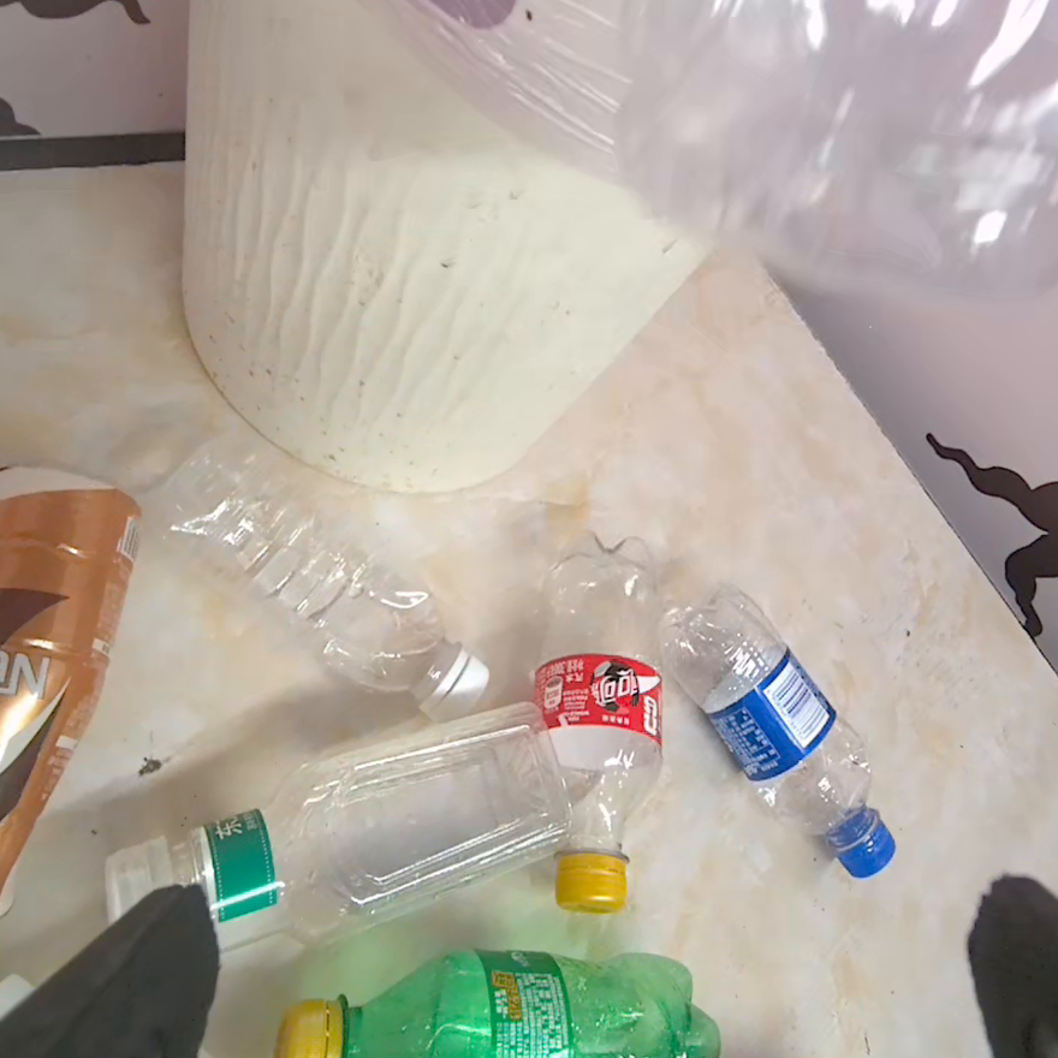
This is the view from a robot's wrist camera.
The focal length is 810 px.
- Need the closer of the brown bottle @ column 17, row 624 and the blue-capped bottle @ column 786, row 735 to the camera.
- Pretty sure it's the brown bottle.
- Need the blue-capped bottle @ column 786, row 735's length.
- About 16.3 cm.
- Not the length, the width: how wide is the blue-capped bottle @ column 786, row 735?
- It measures about 5.6 cm.
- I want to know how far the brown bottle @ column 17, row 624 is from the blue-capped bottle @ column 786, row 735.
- 33.3 cm
